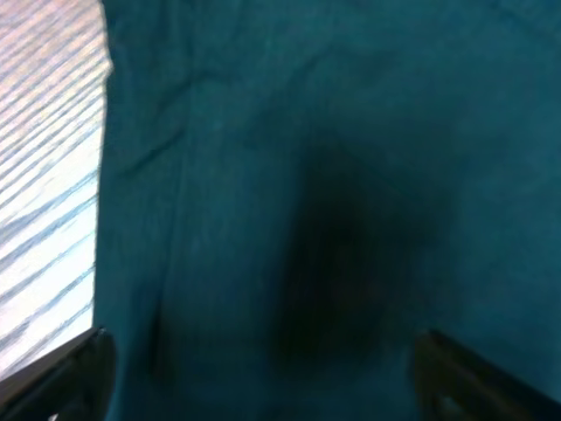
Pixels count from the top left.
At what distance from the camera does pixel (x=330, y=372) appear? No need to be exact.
12 centimeters

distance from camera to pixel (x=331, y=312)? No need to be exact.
13 centimeters

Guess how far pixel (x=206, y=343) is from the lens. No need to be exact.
12 centimeters

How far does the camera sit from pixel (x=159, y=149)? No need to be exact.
13 centimeters

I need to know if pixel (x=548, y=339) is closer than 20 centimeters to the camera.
Yes

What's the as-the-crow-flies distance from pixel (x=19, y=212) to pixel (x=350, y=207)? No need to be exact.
11 centimeters

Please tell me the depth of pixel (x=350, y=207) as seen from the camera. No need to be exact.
13 centimeters

